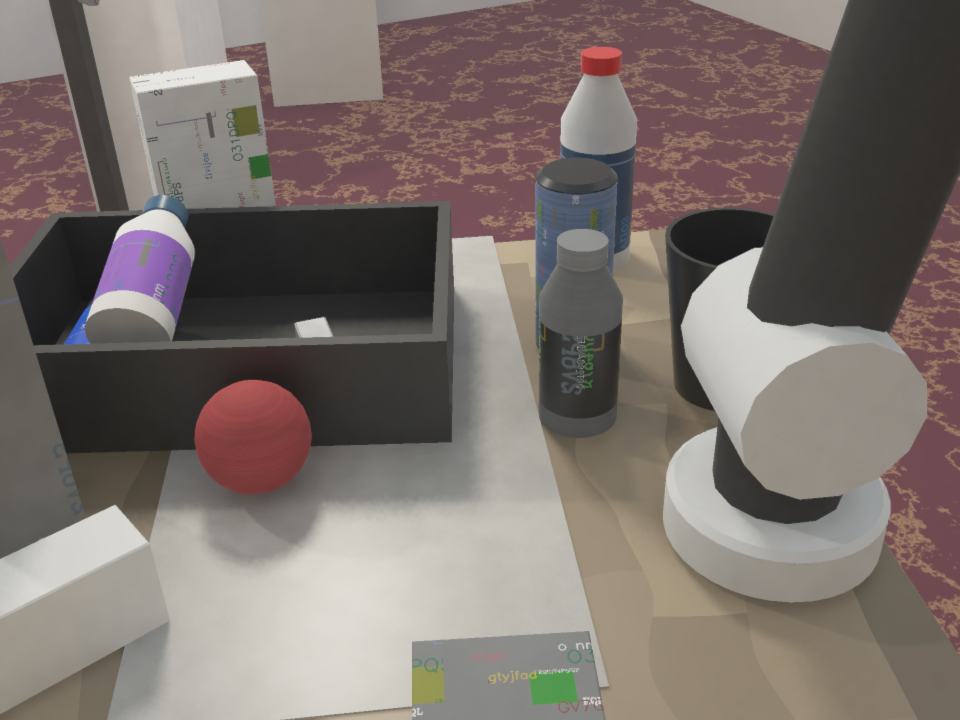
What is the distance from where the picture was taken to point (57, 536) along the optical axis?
51.2 cm

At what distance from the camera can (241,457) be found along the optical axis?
579 mm

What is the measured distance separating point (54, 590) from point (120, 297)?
213mm

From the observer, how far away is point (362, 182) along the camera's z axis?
2.73 meters

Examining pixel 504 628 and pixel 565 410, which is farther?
pixel 565 410

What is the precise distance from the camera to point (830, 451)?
493 mm

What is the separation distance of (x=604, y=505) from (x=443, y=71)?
308.6 cm

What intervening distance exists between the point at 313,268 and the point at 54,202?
83.69 inches

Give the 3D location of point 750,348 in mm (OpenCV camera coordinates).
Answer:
(127, -5, 489)

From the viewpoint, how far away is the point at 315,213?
779 millimetres

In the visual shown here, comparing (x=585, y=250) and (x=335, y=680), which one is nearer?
(x=335, y=680)

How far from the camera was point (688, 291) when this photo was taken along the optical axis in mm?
636

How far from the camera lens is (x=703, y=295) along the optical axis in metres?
0.54

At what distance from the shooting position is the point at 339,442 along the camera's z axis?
2.151 ft

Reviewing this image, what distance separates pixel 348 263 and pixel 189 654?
363 mm

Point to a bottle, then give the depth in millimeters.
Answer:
(144, 277), 650 millimeters

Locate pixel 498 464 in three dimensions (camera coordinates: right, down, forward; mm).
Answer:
(11, 64, 637)

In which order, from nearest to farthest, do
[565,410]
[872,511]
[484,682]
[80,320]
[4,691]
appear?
[484,682]
[4,691]
[872,511]
[565,410]
[80,320]
